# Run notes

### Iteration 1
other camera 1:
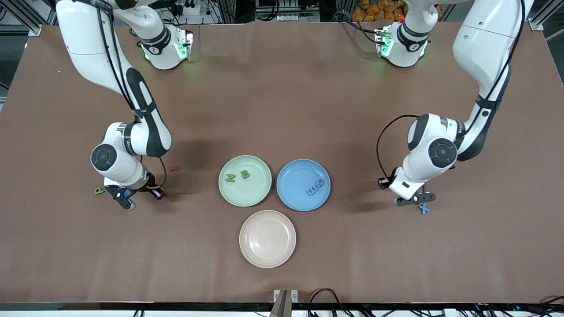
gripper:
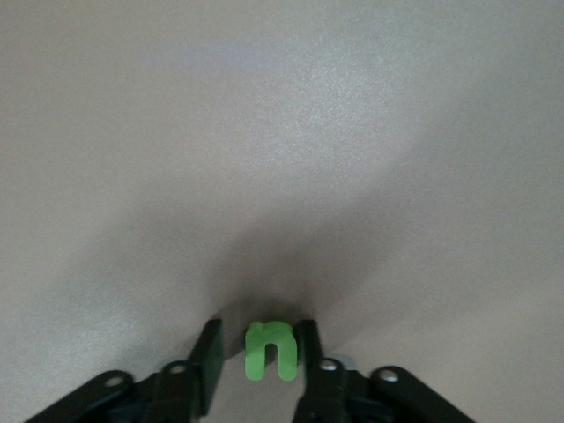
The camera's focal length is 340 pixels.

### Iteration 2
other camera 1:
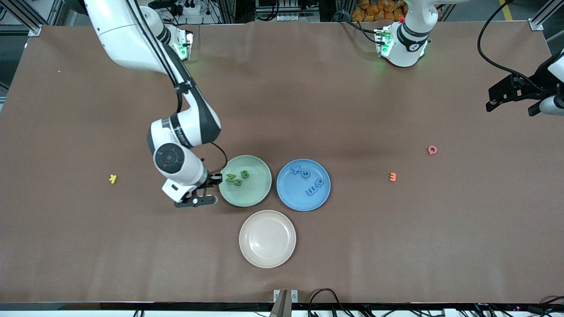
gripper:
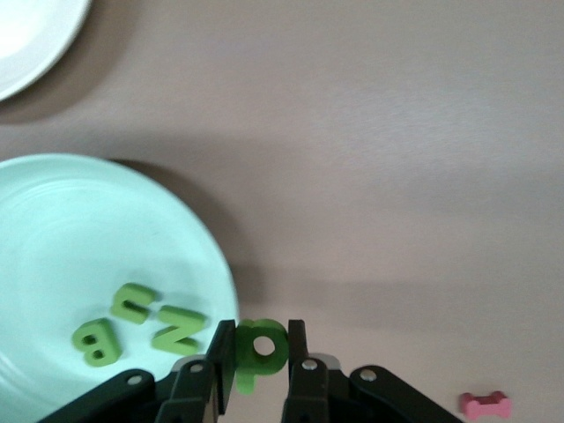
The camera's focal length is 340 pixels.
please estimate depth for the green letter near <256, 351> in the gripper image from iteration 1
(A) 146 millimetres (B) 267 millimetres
(A)
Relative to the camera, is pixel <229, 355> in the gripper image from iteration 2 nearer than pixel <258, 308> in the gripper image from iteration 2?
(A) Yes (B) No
(A)
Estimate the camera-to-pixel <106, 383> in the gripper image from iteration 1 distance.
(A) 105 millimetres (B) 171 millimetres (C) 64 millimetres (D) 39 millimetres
(A)
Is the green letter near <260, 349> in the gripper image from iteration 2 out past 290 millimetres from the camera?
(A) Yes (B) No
(B)
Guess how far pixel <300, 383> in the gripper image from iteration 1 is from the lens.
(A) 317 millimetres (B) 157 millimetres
(B)
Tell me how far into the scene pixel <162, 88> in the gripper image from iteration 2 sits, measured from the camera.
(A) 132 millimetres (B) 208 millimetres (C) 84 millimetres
(B)
